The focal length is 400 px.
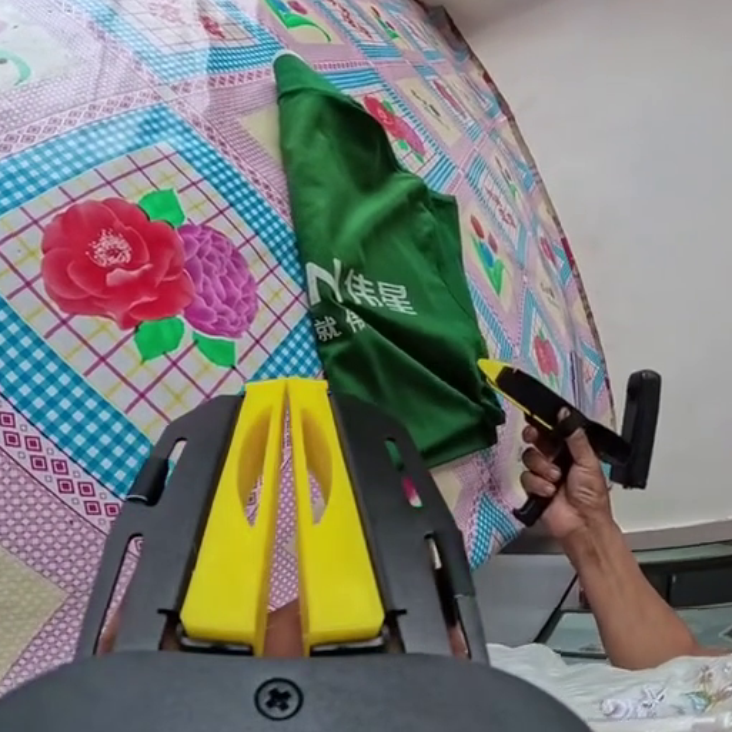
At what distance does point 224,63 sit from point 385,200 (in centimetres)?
25.1

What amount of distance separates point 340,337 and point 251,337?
0.253 feet

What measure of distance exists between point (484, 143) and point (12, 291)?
1272 millimetres

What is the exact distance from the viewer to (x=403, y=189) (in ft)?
1.612

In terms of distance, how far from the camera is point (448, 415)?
448mm

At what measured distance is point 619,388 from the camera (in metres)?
1.325

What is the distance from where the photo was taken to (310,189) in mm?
360

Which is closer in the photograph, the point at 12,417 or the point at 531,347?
the point at 12,417

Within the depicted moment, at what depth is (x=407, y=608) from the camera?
0.064 metres

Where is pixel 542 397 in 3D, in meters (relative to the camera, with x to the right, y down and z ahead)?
(0.182, 0.030, 0.396)

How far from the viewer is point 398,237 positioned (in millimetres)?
467

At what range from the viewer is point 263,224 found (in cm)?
33.3

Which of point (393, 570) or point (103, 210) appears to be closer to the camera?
point (393, 570)

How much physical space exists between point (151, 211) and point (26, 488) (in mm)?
205

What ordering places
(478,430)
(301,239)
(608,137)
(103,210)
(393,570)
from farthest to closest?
(608,137) > (478,430) > (301,239) > (103,210) > (393,570)

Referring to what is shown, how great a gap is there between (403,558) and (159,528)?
4.9 centimetres

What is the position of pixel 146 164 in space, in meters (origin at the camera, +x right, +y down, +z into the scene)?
(-0.162, -0.159, 0.258)

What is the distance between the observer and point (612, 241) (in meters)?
1.322

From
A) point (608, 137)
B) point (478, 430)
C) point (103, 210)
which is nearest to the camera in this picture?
point (103, 210)

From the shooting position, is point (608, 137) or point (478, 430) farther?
point (608, 137)

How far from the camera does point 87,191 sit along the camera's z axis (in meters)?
0.216

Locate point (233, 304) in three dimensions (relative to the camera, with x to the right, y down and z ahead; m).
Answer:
(-0.099, -0.047, 0.290)

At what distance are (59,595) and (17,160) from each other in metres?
0.276
